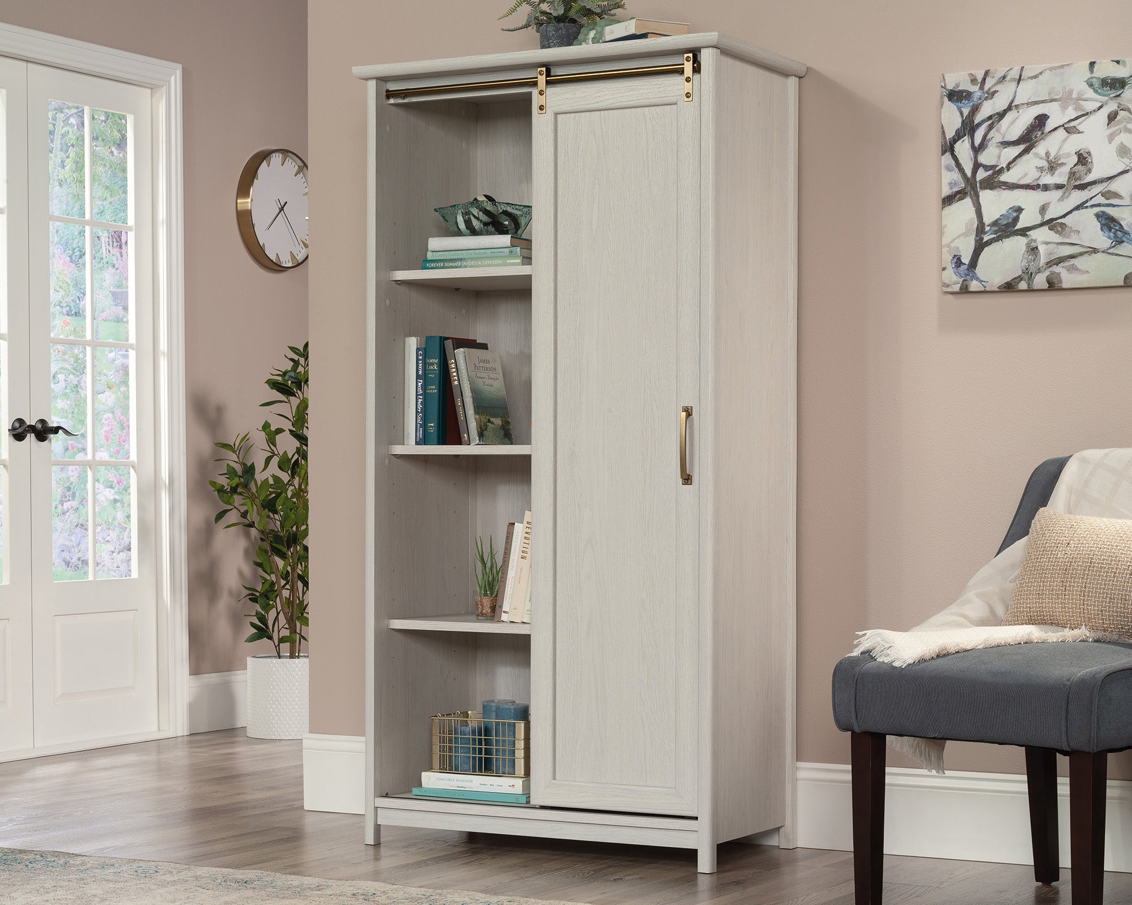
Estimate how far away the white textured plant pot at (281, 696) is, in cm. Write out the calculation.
Opposite edges: (275, 655), (275, 739)
Actual span: about 28.5 cm
Span in the image = 739 - 655 = 84 px
Focal length: about 1470 px
Distance = focal length * actual span / span in the image = 1470 * 28.5 / 84 = 498.8 cm
